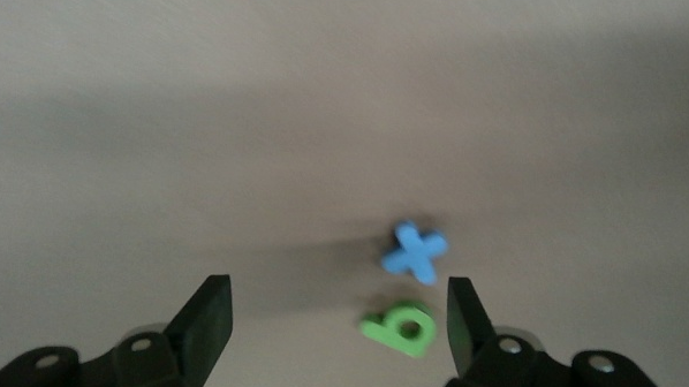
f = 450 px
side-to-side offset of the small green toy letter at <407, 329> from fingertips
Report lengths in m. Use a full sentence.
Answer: In the left-right direction, the small green toy letter at <407, 329> is displaced from the claw by 0.030m right.
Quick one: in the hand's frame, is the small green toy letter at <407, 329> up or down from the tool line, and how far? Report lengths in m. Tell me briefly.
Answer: Shift 0.034m down.
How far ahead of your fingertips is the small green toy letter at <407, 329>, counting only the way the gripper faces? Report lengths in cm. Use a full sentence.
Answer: The gripper's remaining advance to be level with the small green toy letter at <407, 329> is 4.8cm.
